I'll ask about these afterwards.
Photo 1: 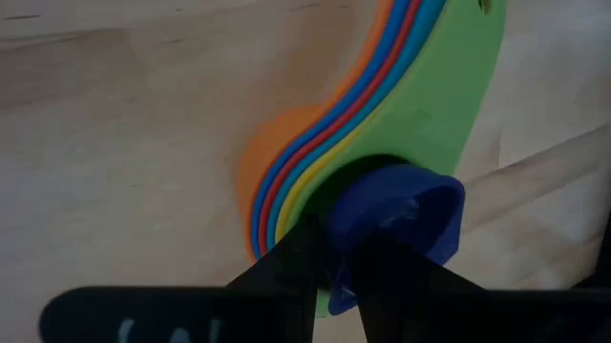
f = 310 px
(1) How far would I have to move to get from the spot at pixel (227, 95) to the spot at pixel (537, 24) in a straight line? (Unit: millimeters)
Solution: 201
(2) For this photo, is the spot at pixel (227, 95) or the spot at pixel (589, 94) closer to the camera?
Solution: spot at pixel (227, 95)
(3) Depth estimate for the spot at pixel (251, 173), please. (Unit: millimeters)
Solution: 158
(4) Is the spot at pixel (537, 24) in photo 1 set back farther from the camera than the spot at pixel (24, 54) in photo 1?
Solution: yes
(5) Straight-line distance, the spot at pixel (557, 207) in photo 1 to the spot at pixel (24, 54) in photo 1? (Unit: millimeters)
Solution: 377
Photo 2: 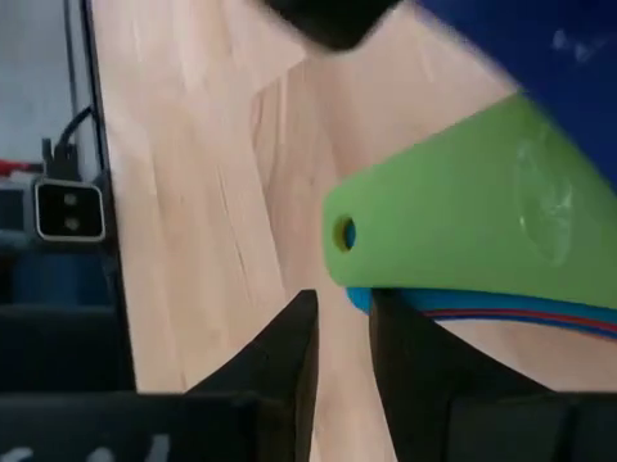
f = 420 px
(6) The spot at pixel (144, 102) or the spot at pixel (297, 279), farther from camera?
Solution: spot at pixel (144, 102)
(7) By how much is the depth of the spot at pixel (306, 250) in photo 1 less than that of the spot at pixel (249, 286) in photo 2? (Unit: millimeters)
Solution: 147
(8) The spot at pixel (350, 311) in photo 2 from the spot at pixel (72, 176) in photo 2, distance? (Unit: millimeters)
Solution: 242
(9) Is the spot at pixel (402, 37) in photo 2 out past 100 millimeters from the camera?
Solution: yes
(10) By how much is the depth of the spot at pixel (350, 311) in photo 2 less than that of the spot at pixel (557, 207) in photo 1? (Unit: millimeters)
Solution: 95
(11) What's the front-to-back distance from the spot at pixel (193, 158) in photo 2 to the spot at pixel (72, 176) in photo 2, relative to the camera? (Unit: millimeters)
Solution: 50
